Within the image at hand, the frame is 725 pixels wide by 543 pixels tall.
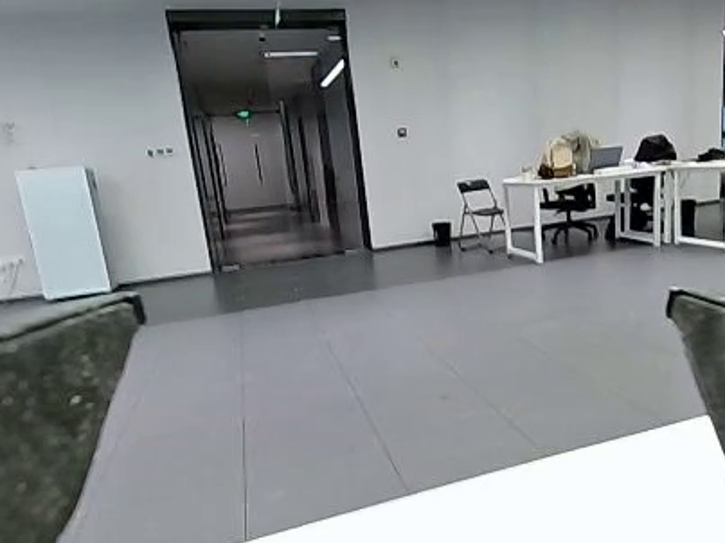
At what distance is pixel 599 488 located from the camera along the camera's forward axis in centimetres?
42.4

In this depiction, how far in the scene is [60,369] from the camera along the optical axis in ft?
0.261

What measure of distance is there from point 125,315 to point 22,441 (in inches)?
1.09

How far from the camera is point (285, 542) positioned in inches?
16.73

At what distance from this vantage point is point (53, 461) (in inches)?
3.05

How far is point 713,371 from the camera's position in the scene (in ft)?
0.250

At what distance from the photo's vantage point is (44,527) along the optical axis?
2.94 inches

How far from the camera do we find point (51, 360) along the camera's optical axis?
7.8cm

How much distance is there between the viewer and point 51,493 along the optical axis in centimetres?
7.7

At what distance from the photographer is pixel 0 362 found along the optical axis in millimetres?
68

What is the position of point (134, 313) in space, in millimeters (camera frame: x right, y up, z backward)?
(-39, -7, -100)

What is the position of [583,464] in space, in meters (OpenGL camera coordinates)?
(0.196, -0.172, -0.459)

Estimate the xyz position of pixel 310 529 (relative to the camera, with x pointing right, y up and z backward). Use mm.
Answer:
(-40, -205, -435)
